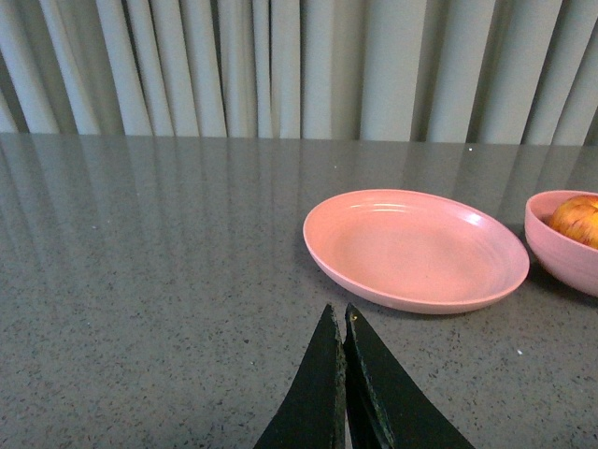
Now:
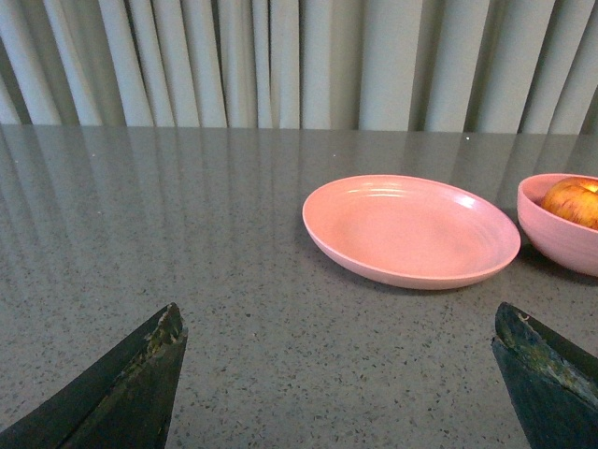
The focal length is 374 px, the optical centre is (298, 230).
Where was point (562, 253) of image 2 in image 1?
[573, 275]
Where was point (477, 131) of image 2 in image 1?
[480, 142]
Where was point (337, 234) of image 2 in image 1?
[339, 252]
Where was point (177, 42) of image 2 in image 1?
[176, 51]
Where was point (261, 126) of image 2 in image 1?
[261, 136]
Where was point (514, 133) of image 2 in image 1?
[517, 144]
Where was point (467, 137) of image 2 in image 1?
[470, 149]
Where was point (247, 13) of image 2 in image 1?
[247, 22]
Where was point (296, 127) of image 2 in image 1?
[297, 137]
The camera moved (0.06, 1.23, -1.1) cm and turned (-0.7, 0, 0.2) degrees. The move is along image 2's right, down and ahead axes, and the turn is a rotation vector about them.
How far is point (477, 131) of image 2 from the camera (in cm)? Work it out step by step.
Same point in image 1: (480, 142)
Lens distortion: small
With the camera's turn undone = (480, 142) rotated by (0.7, 0, -0.2) degrees = (480, 137)
Parallax in y = 137 - 131 = 6 px, too small to triangulate
Estimated depth ≈ 74.1 cm
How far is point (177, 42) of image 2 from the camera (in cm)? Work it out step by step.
Same point in image 1: (176, 51)
Lens distortion: small
With the camera's turn undone = (176, 51) rotated by (0.7, 0, -0.2) degrees = (175, 46)
Parallax in y = 46 - 42 = 4 px, too small to triangulate
Estimated depth ≈ 63.7 cm
